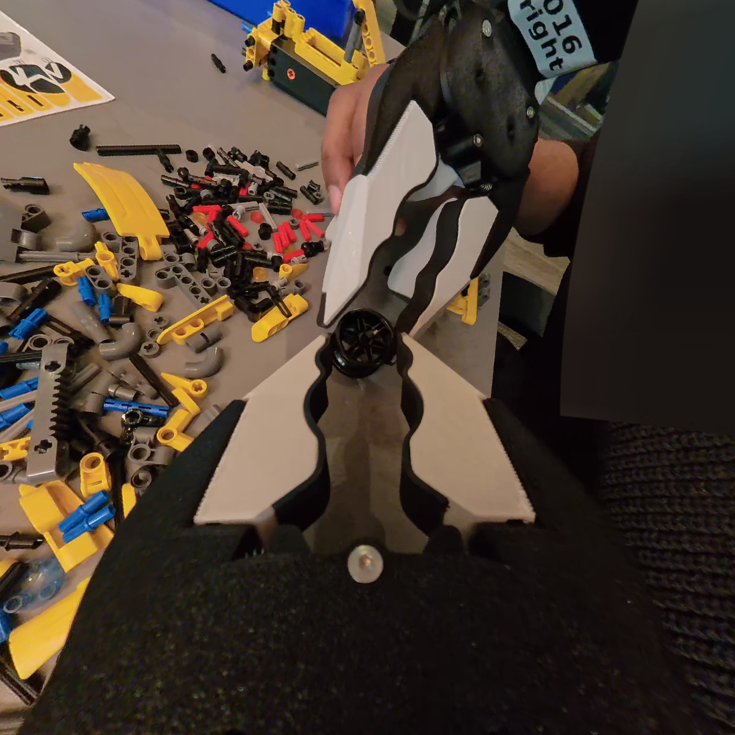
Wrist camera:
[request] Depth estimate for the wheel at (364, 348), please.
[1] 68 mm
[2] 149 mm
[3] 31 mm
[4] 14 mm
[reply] 2
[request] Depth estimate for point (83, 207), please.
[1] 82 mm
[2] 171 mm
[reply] 2
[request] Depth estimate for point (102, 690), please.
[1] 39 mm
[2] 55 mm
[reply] 1
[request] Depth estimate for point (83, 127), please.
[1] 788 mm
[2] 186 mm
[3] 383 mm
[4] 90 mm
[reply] 2
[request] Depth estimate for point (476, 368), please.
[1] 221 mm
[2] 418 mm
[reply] 1
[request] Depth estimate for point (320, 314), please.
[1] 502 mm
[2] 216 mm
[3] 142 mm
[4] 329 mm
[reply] 3
